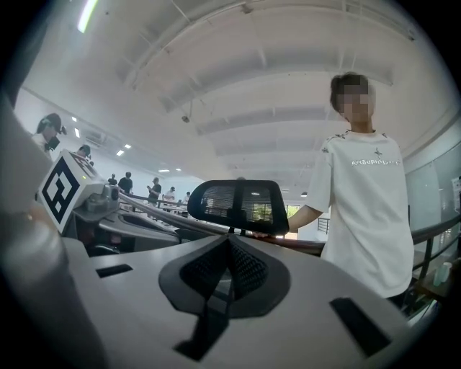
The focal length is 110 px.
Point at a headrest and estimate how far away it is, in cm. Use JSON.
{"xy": [237, 205], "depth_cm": 39.1}
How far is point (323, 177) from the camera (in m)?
0.393
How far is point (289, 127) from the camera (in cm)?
300.6
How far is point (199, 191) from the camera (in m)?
0.423
